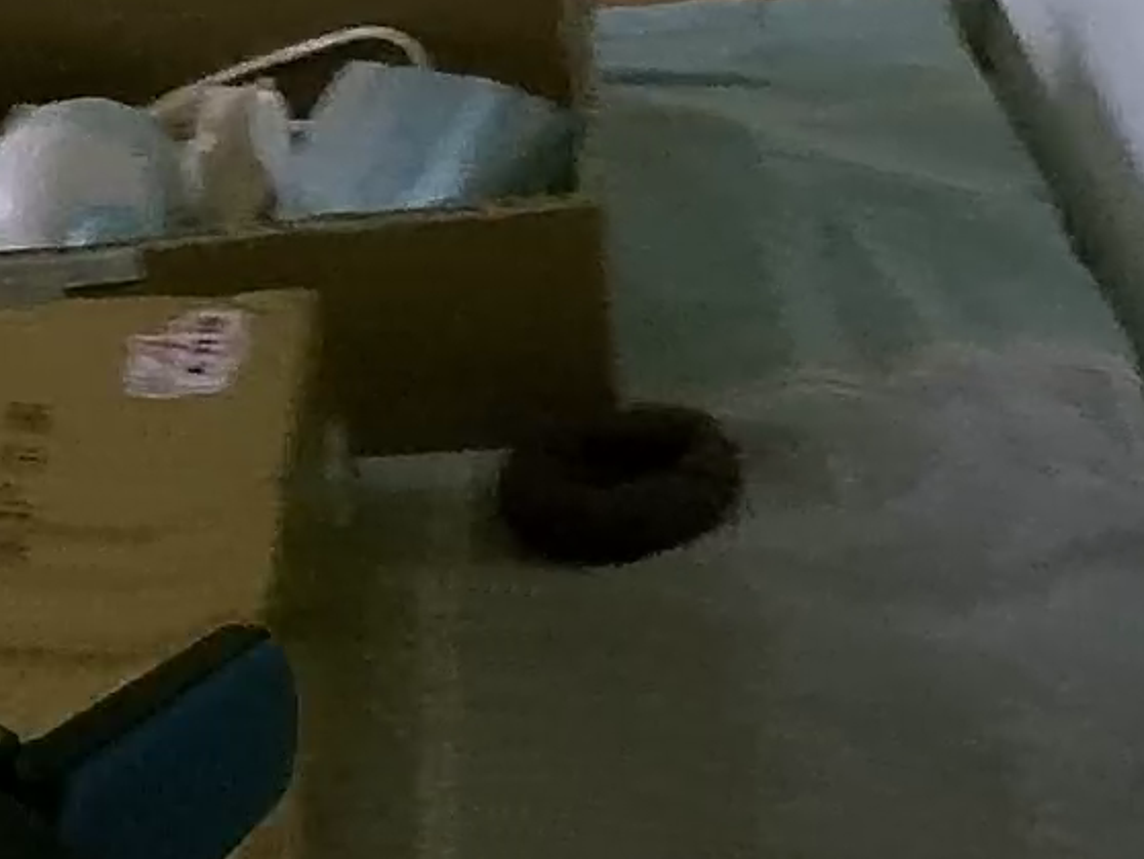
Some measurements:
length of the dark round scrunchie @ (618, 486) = 1.9 in
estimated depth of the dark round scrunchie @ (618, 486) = 11.3 in
